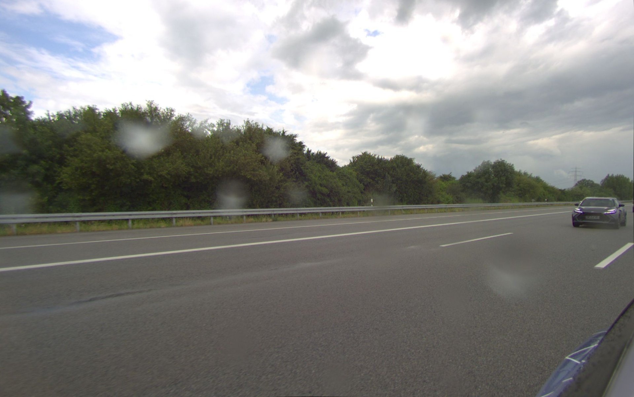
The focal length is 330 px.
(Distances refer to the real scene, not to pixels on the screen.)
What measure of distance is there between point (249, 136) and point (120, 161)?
12885 millimetres

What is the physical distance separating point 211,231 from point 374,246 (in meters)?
7.26

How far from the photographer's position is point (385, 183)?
42558mm

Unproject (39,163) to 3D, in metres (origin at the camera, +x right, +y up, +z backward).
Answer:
(-17.60, 1.95, -21.10)

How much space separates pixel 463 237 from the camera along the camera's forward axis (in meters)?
11.9

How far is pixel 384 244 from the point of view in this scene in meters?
10.1

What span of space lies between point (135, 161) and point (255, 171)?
887cm

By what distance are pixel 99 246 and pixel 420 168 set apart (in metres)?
43.3

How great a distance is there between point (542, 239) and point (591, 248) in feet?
5.75

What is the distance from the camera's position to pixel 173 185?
88.3 feet

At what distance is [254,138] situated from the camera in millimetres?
31260

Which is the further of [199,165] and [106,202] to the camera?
[199,165]

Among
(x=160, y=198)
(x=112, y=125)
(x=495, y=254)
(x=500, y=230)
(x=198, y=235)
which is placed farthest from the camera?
(x=160, y=198)

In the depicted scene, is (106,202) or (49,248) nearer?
(49,248)

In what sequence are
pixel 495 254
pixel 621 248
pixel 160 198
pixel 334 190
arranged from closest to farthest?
1. pixel 495 254
2. pixel 621 248
3. pixel 160 198
4. pixel 334 190

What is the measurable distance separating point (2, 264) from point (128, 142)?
628 inches

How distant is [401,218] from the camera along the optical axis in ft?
71.0

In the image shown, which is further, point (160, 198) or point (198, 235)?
point (160, 198)

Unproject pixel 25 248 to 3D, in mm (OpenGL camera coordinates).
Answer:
(-7926, -1428, -9052)

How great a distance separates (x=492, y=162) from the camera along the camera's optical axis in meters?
65.3

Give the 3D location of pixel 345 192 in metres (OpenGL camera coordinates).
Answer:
(3.99, 0.24, -39.49)

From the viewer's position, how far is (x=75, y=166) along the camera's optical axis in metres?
21.7

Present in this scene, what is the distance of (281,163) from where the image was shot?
32.4 m
